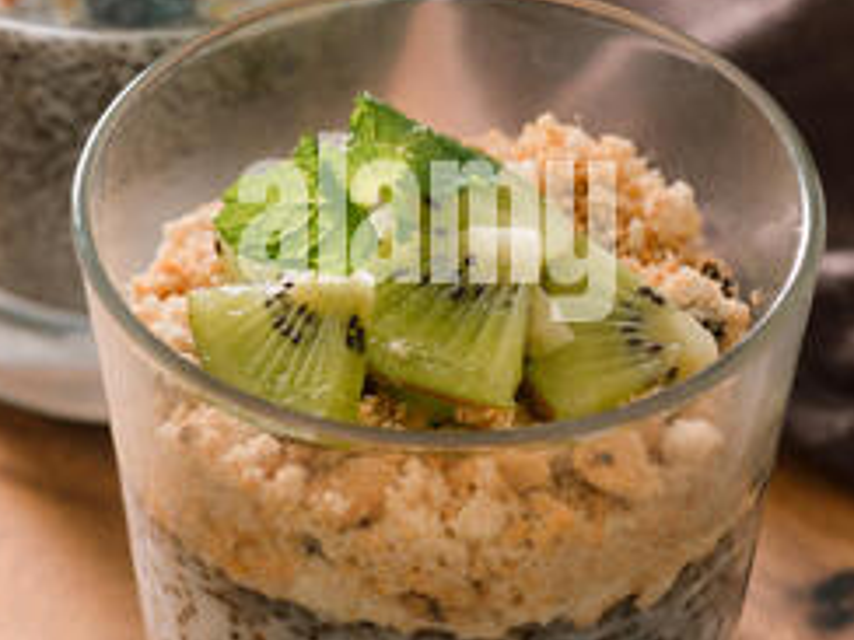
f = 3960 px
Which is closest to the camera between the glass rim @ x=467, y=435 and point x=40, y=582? Of point x=40, y=582 and the glass rim @ x=467, y=435, the one nearer the lens is the glass rim @ x=467, y=435.
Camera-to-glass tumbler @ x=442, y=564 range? Measured from the camera, the glass tumbler @ x=442, y=564 is 0.421 m away.
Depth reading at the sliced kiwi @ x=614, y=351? The sliced kiwi @ x=614, y=351 is at a depth of 0.432 m.
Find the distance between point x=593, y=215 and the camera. The camera sees point x=593, y=215 at a depth of 0.464 m.
